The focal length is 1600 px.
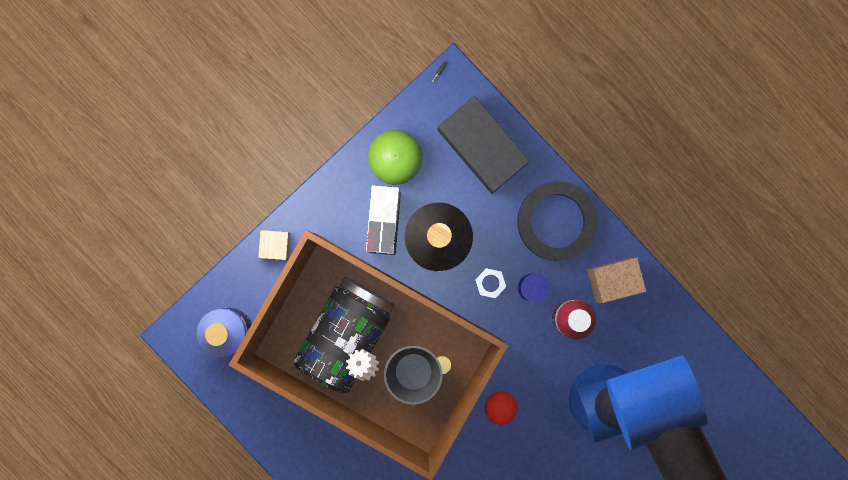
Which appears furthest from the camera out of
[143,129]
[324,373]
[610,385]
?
[143,129]

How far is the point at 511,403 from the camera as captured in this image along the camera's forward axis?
223.2 cm

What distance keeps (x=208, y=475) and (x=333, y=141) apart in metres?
0.64

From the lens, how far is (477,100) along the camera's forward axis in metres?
2.22

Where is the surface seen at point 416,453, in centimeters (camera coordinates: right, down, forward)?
(-1.0, 29.1, 218.4)

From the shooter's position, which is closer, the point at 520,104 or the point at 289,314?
the point at 289,314

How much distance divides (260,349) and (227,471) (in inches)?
26.41

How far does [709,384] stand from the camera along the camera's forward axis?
89.49 inches

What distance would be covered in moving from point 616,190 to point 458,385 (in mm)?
747

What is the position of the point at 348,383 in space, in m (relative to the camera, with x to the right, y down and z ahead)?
(-0.104, 0.198, 2.204)

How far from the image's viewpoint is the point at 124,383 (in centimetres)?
288.1

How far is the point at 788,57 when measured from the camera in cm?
289.2

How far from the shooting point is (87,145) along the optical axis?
2.89 meters

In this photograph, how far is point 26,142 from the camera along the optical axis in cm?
289.0

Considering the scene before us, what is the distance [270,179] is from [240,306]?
64.6 cm

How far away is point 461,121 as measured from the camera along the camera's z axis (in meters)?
2.21

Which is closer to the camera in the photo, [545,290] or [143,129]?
[545,290]

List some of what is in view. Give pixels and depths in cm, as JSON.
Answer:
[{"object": "cube", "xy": [274, 245], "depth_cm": 223.8}, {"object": "cup", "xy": [413, 375], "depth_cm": 226.7}]
